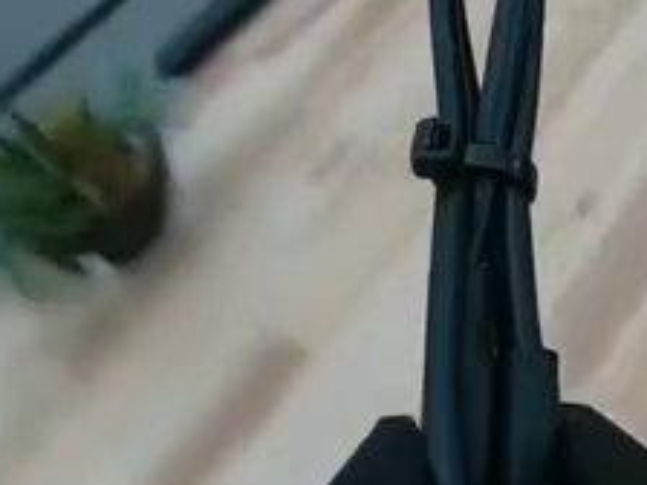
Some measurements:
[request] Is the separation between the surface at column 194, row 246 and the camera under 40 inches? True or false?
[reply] true
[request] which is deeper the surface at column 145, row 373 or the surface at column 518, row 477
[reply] the surface at column 145, row 373
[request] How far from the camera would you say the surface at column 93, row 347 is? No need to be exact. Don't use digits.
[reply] twenty-one inches
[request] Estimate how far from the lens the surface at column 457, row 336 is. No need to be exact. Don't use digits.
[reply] four inches
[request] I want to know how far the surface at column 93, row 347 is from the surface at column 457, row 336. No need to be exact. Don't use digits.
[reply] eighteen inches
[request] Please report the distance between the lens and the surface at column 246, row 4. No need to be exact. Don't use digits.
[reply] twenty-seven inches
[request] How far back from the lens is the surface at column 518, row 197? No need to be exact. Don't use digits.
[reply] four inches
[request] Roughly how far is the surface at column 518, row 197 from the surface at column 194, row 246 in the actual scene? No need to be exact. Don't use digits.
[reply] eighteen inches
